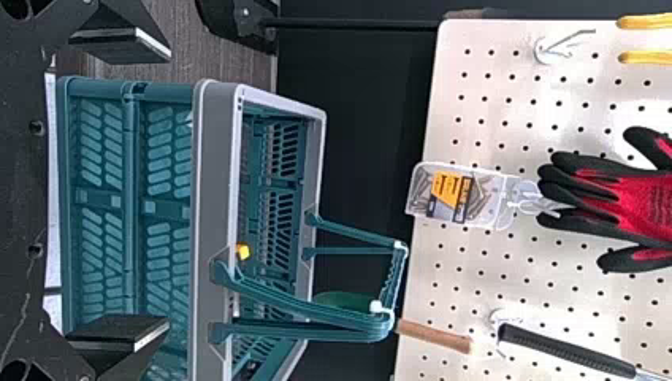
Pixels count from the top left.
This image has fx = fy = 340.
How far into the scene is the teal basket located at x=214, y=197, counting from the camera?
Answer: 230 mm.
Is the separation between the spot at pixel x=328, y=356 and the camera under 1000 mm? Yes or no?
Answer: Yes.
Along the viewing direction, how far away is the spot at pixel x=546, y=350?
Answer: 394 mm.
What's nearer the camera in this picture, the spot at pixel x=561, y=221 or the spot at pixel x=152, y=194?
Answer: The spot at pixel x=152, y=194.
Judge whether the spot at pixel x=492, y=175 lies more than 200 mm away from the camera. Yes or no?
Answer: Yes.
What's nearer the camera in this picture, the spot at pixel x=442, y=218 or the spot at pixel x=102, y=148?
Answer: The spot at pixel x=102, y=148.
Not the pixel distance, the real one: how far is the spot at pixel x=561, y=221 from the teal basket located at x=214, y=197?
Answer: 343 mm.
